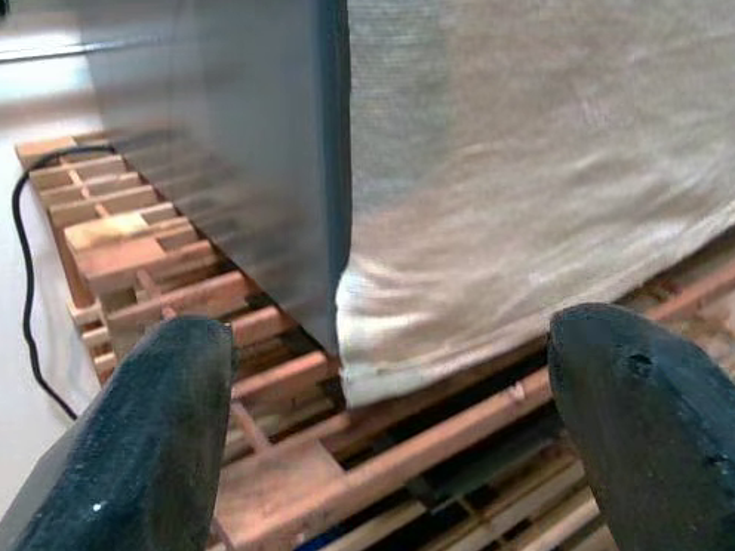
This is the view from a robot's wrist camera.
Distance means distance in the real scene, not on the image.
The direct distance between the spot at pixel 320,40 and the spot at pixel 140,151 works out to 33.6 cm.
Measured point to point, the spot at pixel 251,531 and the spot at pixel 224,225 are 19.7 cm apart.
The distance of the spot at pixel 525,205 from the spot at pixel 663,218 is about 11.9 cm.
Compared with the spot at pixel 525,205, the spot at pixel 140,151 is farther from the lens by 23.8 cm.
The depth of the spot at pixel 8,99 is 54.1 cm.
